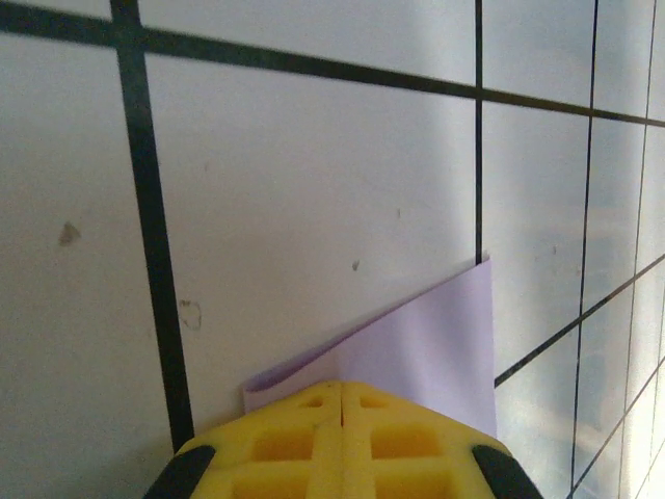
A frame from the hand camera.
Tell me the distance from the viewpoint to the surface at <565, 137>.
17.1 centimetres
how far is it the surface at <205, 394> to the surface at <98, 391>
1.8 centimetres
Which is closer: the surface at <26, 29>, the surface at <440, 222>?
the surface at <26, 29>
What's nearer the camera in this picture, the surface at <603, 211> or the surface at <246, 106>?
the surface at <246, 106>
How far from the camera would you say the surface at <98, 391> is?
6.2 centimetres
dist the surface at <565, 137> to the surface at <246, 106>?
15.1 centimetres
